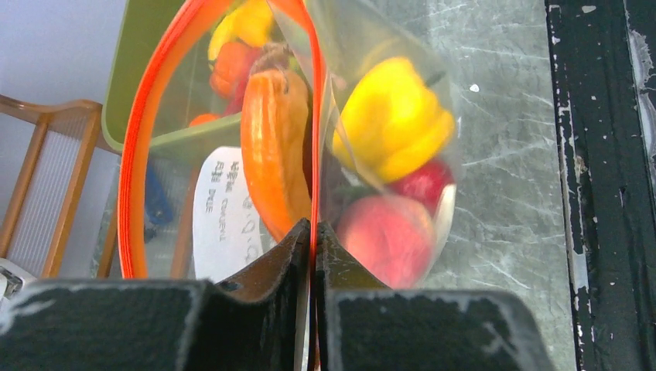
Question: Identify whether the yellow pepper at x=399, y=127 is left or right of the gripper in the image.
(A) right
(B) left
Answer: A

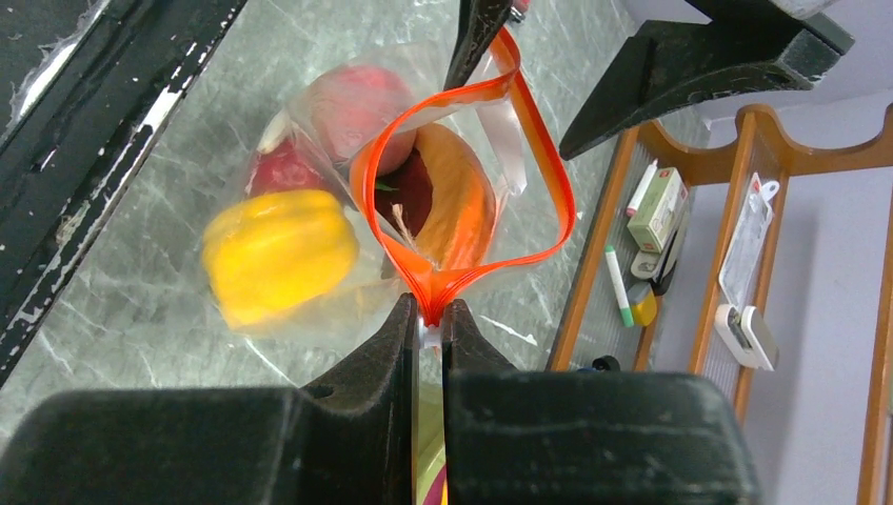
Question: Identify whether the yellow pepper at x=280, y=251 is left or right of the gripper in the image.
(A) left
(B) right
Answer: A

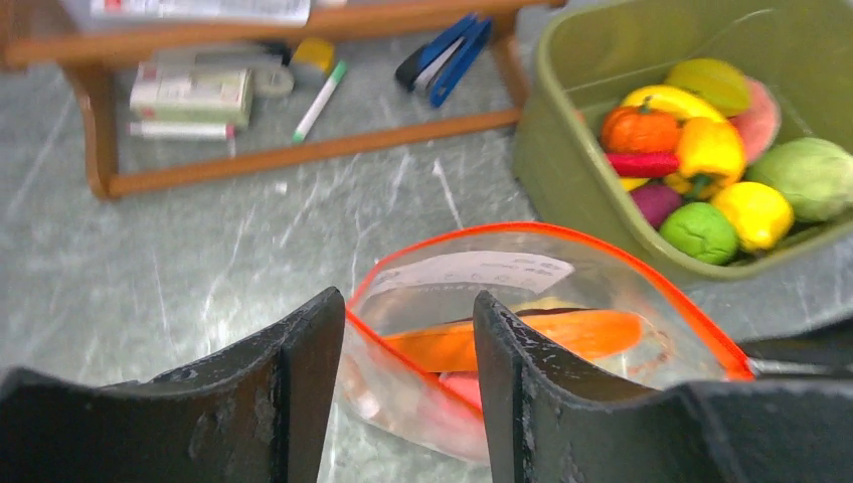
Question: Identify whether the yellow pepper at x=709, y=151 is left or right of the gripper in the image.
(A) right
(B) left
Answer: A

